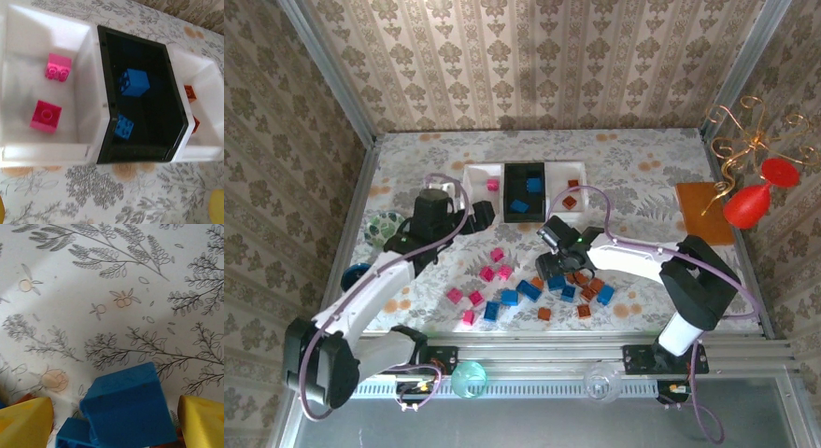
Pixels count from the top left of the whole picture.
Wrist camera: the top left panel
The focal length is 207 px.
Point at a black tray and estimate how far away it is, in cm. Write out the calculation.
Position in the image: (163, 106)
Edges: (143, 162), (143, 39)
Size in pixels = 162 - 39 = 123 px
Real size: about 18.3 cm
Distance from the camera = focal length * real size / size in pixels = 207 * 18.3 / 123 = 30.8 cm
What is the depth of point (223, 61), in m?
0.562
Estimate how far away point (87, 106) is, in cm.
26.2
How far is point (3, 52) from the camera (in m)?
0.205
